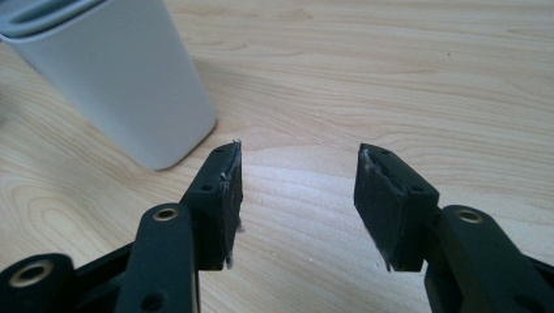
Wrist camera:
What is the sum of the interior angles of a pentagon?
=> 540 degrees
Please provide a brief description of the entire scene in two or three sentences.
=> Two black gripper fingers extend from the bottom of the view, held apart with nothing between them. Beneath them is a pale wooden surface with a visible grain. A light grey or white container with a bluish-grey upper rim stands at the upper left, partly out of frame.
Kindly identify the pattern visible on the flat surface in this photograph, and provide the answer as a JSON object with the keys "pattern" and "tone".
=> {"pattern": "wood grain", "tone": "light"}
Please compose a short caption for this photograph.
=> Open black gripper near a pale container
Estimate the real-world distance between pixel (x=503, y=17) and the bin at (x=123, y=78). Answer in meters.
=> 0.292
